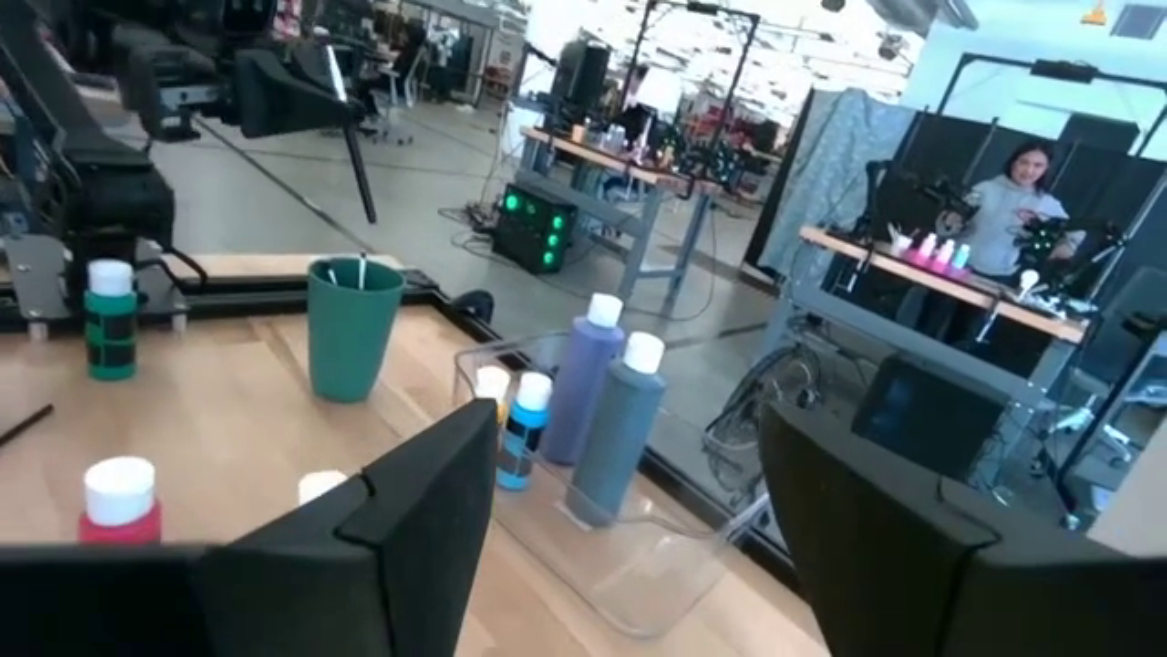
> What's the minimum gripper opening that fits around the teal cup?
The teal cup has a width of 7.2 cm.
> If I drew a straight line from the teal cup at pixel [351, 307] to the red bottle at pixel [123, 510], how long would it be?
The estimated distance from the red bottle at pixel [123, 510] to the teal cup at pixel [351, 307] is 25.9 cm.
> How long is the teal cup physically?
The estimate for the length of the teal cup is 13.7 cm.
